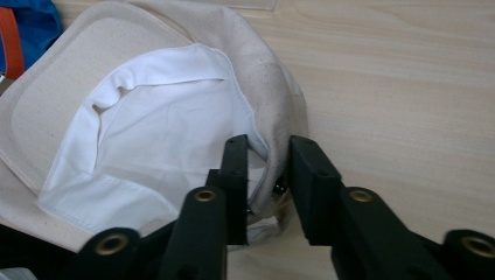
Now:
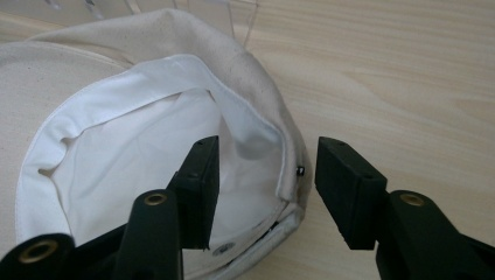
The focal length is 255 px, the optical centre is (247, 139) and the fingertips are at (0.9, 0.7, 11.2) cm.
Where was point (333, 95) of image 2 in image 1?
[362, 25]
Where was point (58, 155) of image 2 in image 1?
[112, 99]
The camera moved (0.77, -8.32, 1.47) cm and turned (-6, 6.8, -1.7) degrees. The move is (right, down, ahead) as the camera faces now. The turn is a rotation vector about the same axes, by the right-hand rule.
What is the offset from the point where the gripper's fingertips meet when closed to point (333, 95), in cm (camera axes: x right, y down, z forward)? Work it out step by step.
Match in image 1: (362, 25)
Lens distortion: small
With the camera's turn undone = (362, 25) rotated by (6, -6.8, 1.7) degrees = (336, 1)
Disparity in y = 1 - 95 = -94 px
Pixels from centre = 1 - 139 = -138 px
Depth = (focal length × move down - pixels from centre × move ahead) / disparity = (255 × (-8.32) - (-138) × 1.47) / (-94) = (-2121.6 - (-202.86)) / (-94) = -1918.74 / (-94) = 20.4 cm
Right of the camera = (x - centre x) × depth / focal length = (333 - 247) × 20.4 / 255 = 6.9 cm
Down from the camera = (y - centre y) × depth / focal length = (95 - 139) × 20.4 / 255 = -3.5 cm
From the fingertips = (right, down, depth) - fingertips = (6.9, -3.5, 20.4) - (0.9, 0.7, 11.2) = (6.0, -4.2, 9.2) cm
Is that point where the fingertips would close? no
